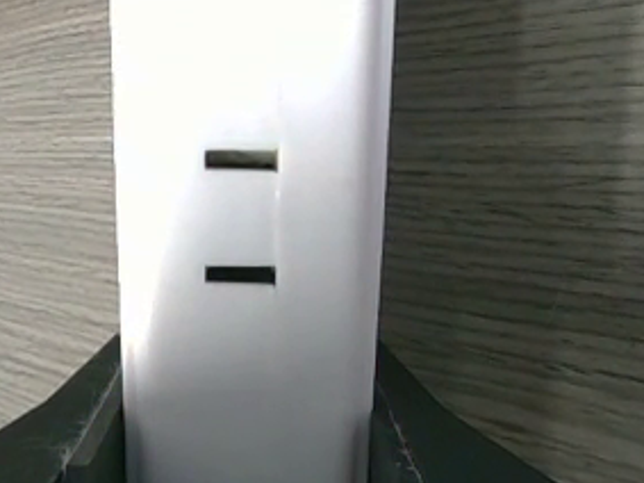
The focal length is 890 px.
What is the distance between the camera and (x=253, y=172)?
9.9 centimetres

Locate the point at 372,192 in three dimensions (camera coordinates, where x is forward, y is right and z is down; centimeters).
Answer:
(10.1, 0.5, -0.5)

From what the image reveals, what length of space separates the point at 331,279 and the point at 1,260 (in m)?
0.201

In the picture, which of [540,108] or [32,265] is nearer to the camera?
[540,108]

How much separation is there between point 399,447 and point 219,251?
2.9 centimetres

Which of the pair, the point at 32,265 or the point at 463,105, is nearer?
the point at 463,105

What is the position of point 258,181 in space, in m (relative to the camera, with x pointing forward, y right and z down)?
(0.099, -0.007, -0.007)

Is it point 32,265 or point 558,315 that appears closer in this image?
point 558,315

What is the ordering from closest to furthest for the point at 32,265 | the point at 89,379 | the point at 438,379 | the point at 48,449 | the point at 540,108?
the point at 48,449, the point at 89,379, the point at 540,108, the point at 438,379, the point at 32,265

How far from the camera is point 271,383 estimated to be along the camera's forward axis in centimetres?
10.4

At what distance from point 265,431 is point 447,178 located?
0.215ft

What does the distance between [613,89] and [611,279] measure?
1.10 inches

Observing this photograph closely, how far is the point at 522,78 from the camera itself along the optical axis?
14.1cm

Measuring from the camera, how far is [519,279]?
147 mm

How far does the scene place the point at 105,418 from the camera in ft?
0.332

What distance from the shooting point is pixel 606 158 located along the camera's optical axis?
0.134 meters

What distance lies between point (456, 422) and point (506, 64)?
6.4 centimetres

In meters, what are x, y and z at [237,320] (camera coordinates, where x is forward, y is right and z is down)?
(0.102, -0.010, 0.009)

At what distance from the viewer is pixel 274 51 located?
9.6cm

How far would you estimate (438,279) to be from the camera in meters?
0.159

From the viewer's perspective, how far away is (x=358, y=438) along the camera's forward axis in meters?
0.106

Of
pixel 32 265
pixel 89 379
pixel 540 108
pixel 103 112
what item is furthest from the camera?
pixel 32 265
